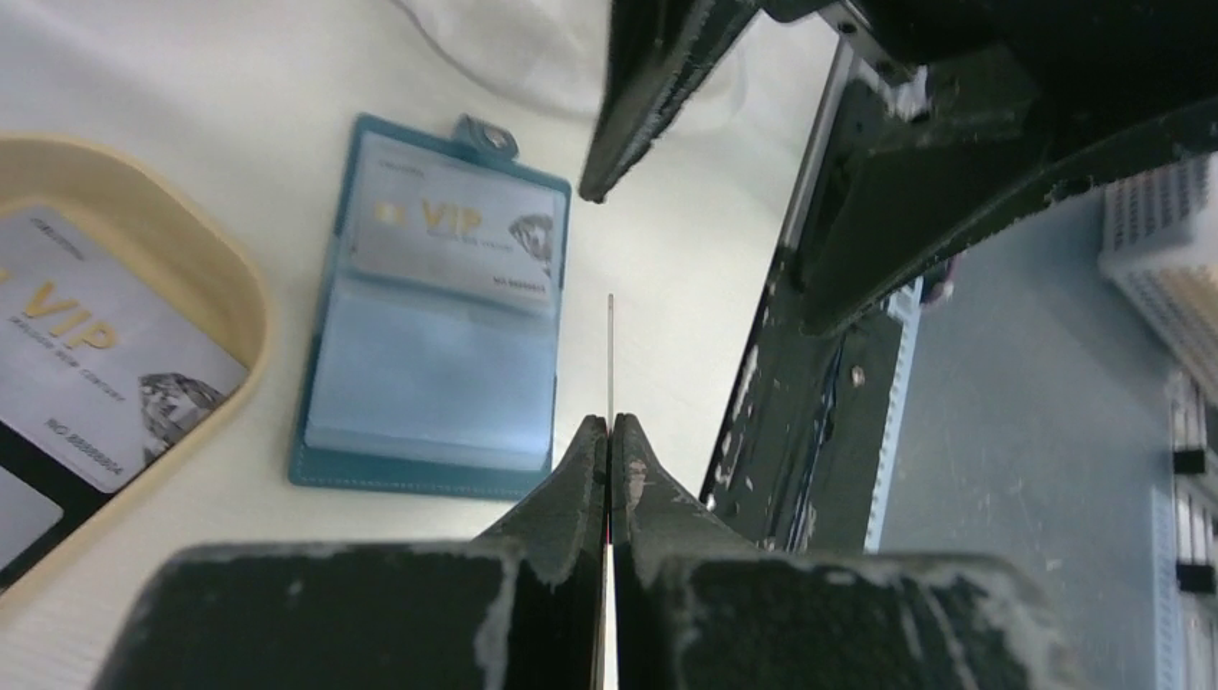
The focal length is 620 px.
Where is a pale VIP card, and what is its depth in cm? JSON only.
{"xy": [115, 374], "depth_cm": 20.0}
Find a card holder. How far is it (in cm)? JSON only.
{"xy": [424, 417], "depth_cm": 24.6}
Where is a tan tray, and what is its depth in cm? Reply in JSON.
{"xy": [61, 173], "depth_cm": 19.3}
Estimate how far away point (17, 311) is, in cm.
19.1
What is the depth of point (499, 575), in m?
0.033
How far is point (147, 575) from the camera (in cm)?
20.0
